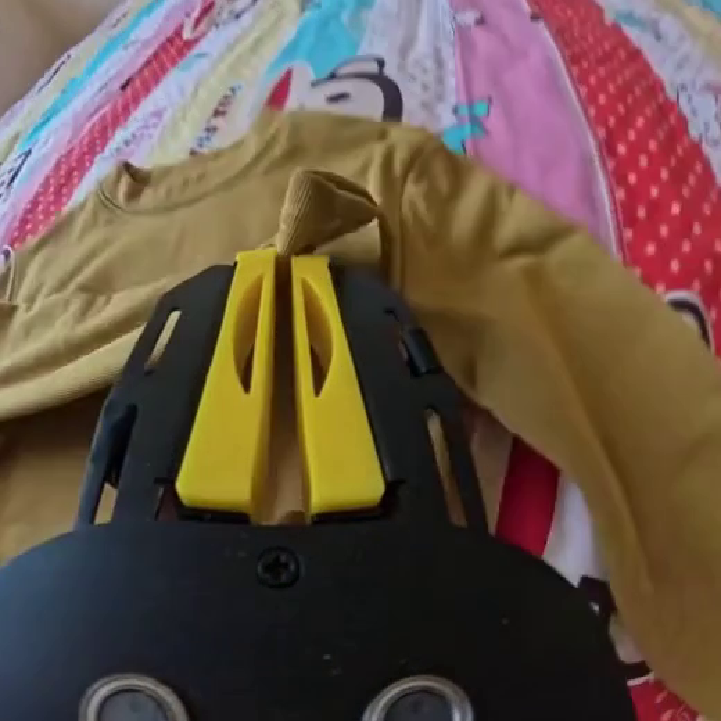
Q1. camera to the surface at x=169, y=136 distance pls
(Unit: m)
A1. Approximately 0.355 metres.

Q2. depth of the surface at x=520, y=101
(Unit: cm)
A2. Approximately 28.2 centimetres.

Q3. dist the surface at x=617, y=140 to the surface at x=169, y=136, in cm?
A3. Approximately 45.3 centimetres.

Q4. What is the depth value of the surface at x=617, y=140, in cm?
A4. Approximately 24.7 centimetres.

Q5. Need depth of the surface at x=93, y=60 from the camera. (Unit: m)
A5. Approximately 0.595 metres.

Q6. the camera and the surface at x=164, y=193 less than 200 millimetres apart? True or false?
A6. False.

